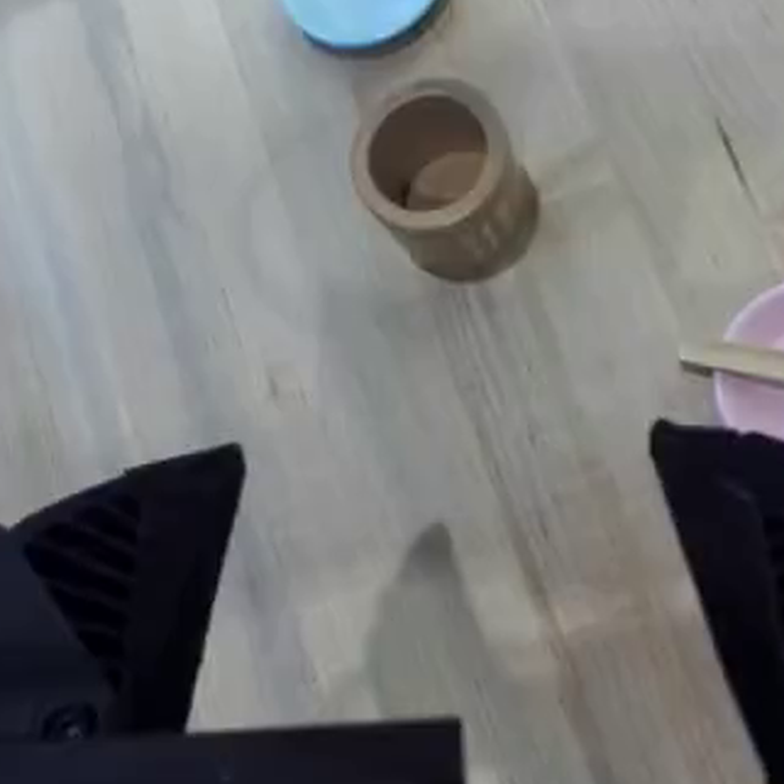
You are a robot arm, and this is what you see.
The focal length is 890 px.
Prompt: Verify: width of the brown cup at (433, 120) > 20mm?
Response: yes

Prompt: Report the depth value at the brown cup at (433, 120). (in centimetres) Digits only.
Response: 33.6

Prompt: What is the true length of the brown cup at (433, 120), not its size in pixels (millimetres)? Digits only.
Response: 80

